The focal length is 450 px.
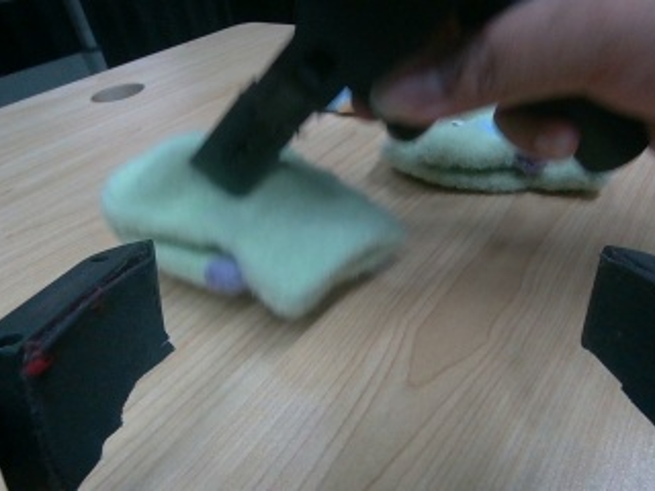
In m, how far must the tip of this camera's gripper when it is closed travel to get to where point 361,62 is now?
0.053

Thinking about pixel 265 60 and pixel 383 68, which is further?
pixel 265 60

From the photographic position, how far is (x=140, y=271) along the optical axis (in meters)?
0.086

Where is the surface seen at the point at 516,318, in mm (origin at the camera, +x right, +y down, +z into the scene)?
(70, 27, 163)

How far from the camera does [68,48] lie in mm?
1507

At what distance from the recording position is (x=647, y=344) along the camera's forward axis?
0.247 feet

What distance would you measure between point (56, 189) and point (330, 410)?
0.238m

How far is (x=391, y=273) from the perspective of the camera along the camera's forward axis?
0.619 feet

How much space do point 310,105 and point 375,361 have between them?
8.8 centimetres

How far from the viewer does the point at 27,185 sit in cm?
29.0

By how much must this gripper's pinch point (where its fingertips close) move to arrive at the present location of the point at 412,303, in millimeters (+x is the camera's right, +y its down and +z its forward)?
(23, 15, 60)

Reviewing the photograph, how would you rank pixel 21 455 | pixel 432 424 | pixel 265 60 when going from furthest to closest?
1. pixel 265 60
2. pixel 432 424
3. pixel 21 455

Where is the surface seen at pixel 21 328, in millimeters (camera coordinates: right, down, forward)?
(-44, 12, 64)

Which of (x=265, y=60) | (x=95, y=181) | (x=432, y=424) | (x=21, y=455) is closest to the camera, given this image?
(x=21, y=455)

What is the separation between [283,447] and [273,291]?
5.1cm

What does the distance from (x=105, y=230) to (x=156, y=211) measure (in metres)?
0.086

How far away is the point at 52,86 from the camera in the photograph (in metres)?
1.495

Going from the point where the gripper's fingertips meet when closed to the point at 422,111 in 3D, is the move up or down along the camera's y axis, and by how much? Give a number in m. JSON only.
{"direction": "up", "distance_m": 0.047}

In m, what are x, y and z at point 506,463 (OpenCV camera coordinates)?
(0.050, 0.061, 0.123)

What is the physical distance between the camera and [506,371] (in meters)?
0.146

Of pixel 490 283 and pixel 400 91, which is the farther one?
pixel 490 283

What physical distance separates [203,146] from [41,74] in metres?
1.667

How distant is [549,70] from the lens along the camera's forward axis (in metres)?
0.116

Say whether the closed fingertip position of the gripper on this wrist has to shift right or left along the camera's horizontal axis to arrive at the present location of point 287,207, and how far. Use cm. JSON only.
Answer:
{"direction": "left", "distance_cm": 2.6}

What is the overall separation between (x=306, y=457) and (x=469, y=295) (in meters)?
0.087

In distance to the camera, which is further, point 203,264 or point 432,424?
point 203,264

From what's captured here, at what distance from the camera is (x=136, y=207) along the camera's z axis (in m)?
0.172
